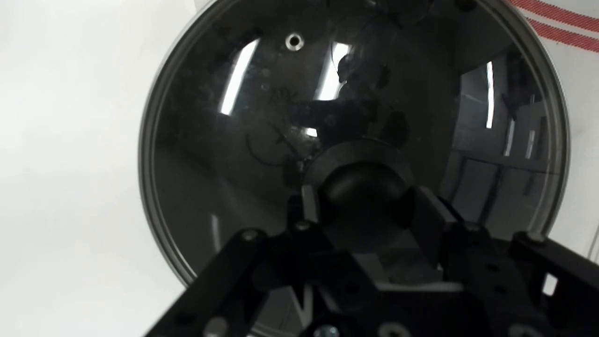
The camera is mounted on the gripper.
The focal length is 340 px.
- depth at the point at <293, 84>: 22.9 centimeters
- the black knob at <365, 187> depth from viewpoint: 15.4 centimeters
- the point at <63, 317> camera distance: 37.4 centimeters
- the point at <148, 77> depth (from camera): 31.4 centimeters
